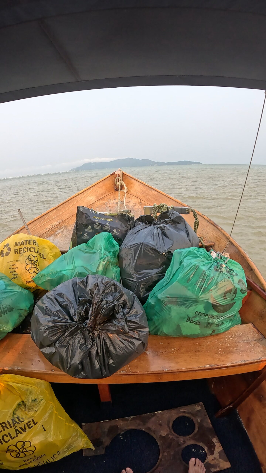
Of the two, the surface at (235, 287) and the surface at (247, 21), the farther is the surface at (235, 287).
The black printed food bag at (100, 224) and the green plastic trash bag at (197, 295) are 86 cm apart.
From where the picture was taken, the black printed food bag at (100, 224) is about 178 cm away.
The distance from the camera to the green plastic trash bag at (197, 295) exceeds that to the black plastic trash bag at (90, 327) by 16 cm.
The camera is separated from the surface at (103, 41) by 81 cm.
